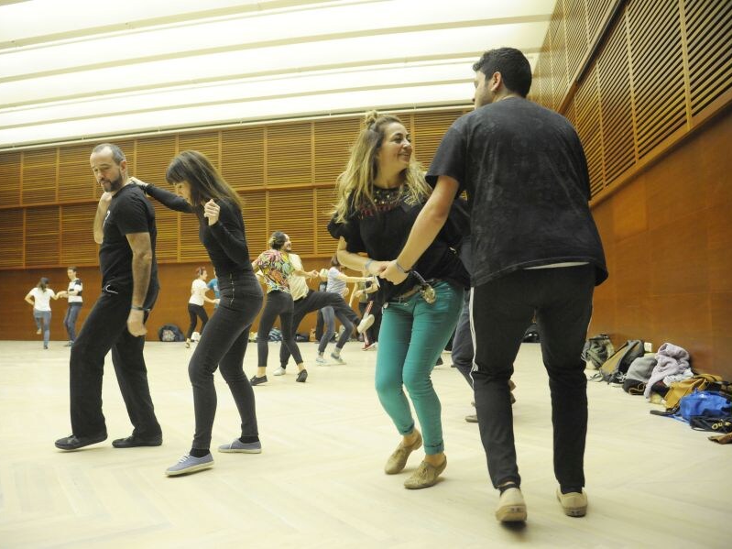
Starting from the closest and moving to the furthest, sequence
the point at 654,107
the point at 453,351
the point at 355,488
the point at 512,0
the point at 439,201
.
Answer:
the point at 439,201 → the point at 355,488 → the point at 453,351 → the point at 654,107 → the point at 512,0

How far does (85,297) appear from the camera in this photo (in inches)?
556

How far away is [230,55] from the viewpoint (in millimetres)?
10379

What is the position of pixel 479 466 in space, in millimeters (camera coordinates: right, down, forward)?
(533, 905, 2515)

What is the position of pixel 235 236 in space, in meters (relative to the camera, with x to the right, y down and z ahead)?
(-0.67, -0.19, 2.69)

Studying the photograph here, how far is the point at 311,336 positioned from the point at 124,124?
7.35 meters

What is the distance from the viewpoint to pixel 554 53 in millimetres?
9382

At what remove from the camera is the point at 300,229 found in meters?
13.1

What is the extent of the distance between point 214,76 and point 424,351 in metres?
10.2

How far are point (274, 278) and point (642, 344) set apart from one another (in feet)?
12.5

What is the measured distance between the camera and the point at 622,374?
5.38 metres

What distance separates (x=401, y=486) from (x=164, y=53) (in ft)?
32.5

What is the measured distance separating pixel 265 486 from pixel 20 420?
2.50 m

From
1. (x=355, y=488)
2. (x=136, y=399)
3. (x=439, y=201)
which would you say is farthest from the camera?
(x=136, y=399)

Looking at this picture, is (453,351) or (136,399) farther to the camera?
(453,351)

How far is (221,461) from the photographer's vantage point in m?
2.69

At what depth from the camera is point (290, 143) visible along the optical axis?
525 inches

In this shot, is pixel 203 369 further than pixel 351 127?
No

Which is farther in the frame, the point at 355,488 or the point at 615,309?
the point at 615,309

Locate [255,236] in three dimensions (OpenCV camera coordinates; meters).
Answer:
(-2.80, -0.97, 13.29)

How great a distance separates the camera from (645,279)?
5731 millimetres

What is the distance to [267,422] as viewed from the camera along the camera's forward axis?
11.7 ft

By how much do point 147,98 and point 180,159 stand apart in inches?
427
